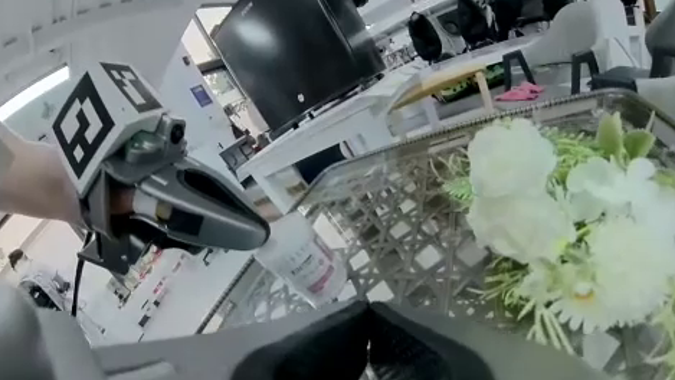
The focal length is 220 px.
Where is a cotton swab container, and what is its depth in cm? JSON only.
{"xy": [302, 255], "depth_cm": 18.0}
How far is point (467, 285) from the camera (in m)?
0.162
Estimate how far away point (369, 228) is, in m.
0.286
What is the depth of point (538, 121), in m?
0.279
